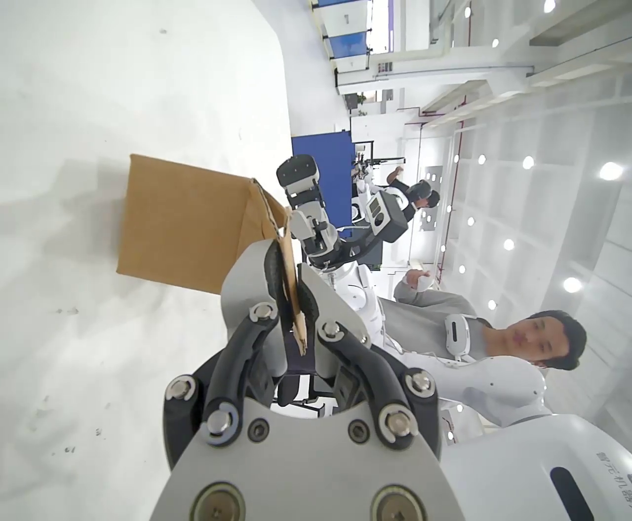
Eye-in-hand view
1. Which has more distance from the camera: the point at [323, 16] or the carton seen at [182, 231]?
Of the carton seen at [182, 231] and the point at [323, 16], the camera is farther from the point at [323, 16].
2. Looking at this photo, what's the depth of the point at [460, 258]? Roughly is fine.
In camera coordinates, the point at [460, 258] has a depth of 255 inches.
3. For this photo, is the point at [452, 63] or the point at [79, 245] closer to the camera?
Of the point at [452, 63] and the point at [79, 245], the lower depth value goes to the point at [79, 245].
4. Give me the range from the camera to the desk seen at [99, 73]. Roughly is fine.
The distance from the camera to the desk seen at [99, 73] is 6 inches.
